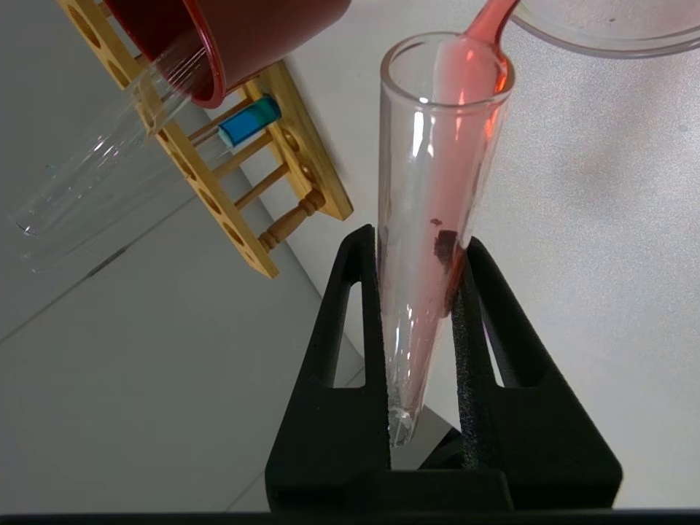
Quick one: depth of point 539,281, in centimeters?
Its depth is about 25.6 centimeters.
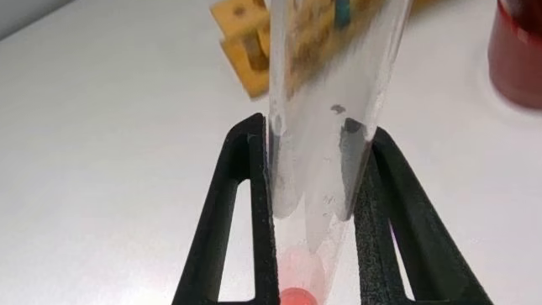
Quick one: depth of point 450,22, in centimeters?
Its depth is about 46.0 centimeters.
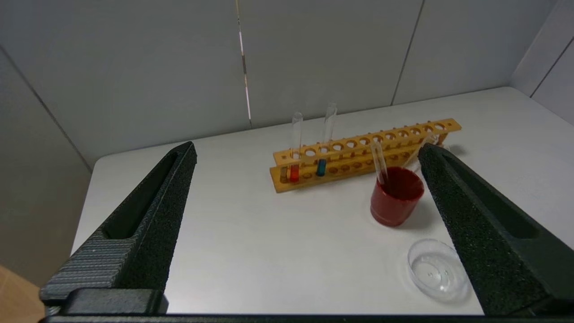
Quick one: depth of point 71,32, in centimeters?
Its depth is about 49.5 centimeters.
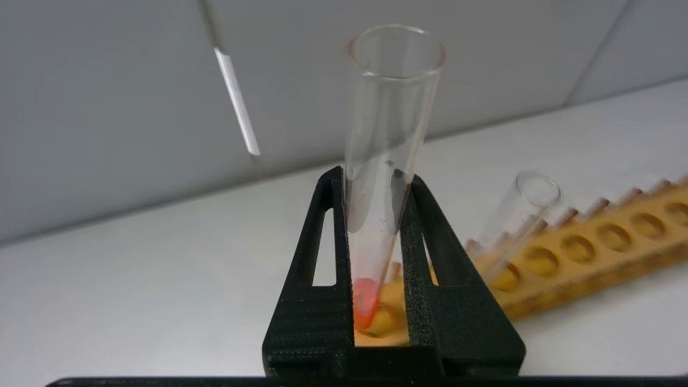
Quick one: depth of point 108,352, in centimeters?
Its depth is about 29.6 centimeters.
